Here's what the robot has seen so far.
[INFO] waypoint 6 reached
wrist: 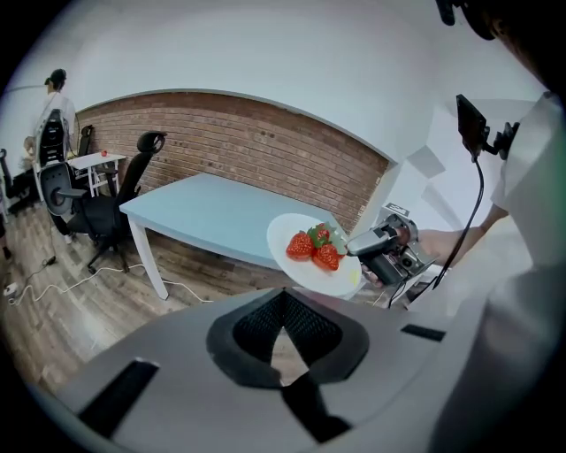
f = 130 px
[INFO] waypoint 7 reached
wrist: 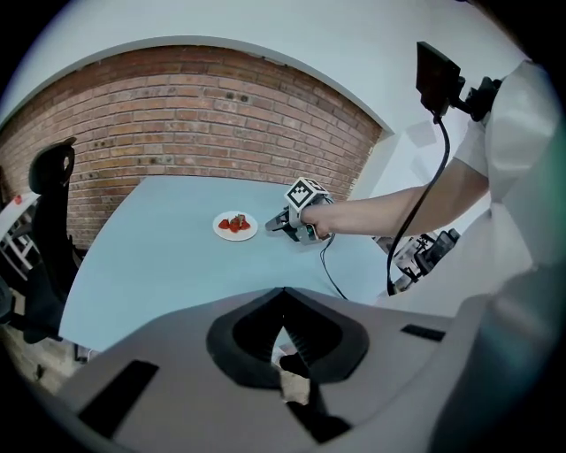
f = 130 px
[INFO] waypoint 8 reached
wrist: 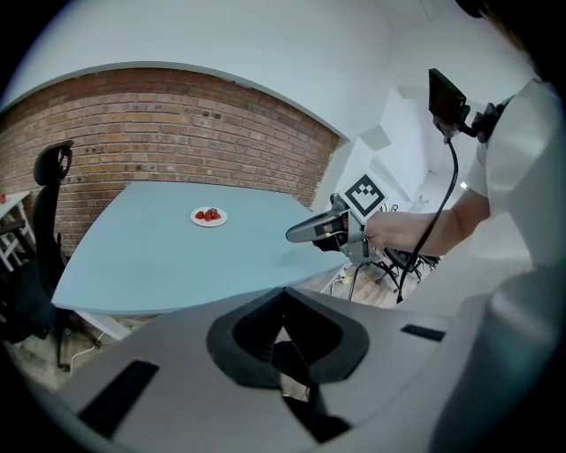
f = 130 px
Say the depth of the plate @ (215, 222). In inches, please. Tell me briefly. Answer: It's about 20.1in away.
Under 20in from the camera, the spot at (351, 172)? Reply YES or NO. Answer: NO
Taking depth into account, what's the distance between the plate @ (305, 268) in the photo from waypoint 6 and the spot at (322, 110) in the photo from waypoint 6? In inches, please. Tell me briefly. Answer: Straight line: 42.6in.
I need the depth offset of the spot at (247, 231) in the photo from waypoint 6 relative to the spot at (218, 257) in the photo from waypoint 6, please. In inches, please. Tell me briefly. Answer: -27.7in, approximately.
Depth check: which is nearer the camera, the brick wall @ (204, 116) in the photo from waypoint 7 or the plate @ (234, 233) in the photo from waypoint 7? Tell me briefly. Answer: The plate.
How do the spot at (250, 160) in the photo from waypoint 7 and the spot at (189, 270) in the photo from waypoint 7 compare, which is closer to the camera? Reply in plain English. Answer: Should be the spot at (189, 270) in the photo from waypoint 7.
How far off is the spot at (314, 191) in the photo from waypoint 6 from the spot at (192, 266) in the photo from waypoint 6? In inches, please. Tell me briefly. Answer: approx 51.5in
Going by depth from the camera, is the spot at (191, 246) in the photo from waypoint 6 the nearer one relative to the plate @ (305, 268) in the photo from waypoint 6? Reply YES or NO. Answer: NO
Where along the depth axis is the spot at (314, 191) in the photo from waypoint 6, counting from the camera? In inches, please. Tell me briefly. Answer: Somewhere near 45.9in.
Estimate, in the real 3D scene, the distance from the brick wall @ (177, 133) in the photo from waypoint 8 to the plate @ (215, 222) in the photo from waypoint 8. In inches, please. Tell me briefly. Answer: The distance is about 24.7in.
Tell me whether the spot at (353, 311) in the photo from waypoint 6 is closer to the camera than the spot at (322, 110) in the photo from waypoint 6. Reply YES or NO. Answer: YES
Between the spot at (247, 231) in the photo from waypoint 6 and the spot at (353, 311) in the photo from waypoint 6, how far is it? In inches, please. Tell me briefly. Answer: Straight line: 20.5in.
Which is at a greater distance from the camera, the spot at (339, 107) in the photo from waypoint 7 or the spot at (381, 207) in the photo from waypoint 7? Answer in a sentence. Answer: The more distant is the spot at (339, 107) in the photo from waypoint 7.
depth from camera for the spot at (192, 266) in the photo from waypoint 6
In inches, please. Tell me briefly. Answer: That's 42.0in.
